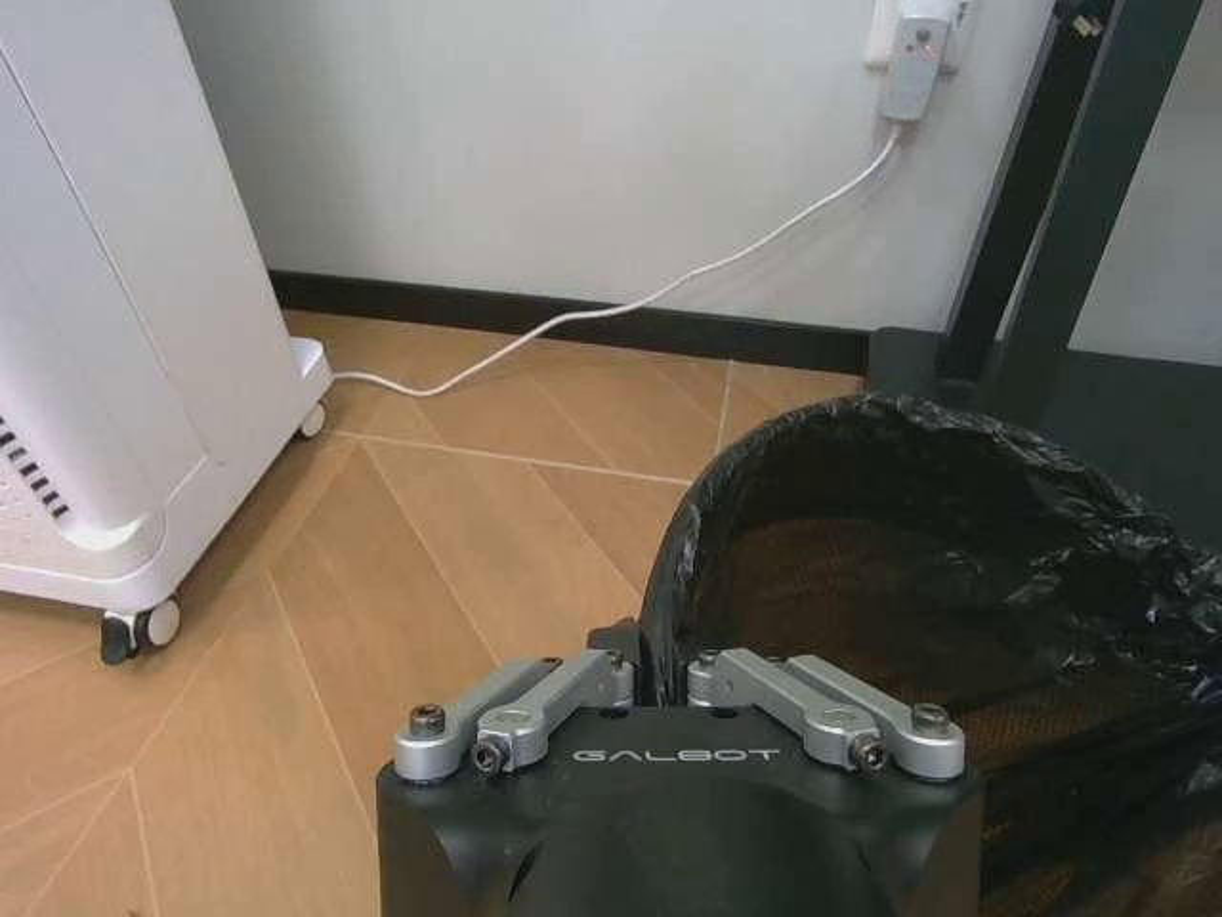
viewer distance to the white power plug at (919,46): 66.6 centimetres.
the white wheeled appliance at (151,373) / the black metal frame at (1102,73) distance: 68.8 centimetres.
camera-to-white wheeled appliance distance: 57.5 centimetres.
